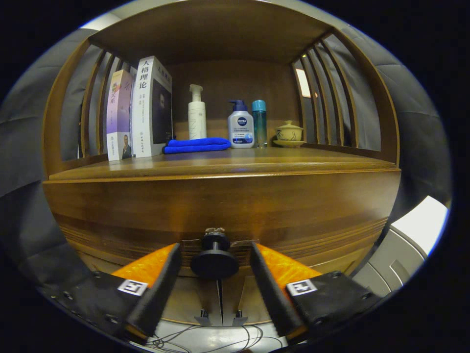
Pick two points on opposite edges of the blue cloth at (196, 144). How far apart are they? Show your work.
Physical size ≈ 13.5 cm
Endpoints: (164, 147), (230, 142)
Size in the image = sqrt((230 - 164)^2 + (147 - 142)^2) = 66 px
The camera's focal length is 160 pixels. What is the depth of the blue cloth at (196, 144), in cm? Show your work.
Distance from the camera = focal length * physical size / size in the image = 160 * 13.5 / 66 = 32.7 cm
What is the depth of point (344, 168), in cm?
13.1
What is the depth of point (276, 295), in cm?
6.0
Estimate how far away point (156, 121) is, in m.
0.297
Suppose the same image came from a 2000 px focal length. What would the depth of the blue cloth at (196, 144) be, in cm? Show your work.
Distance from the camera = focal length * physical size / size in the image = 2000 * 13.5 / 66 = 409.1 cm
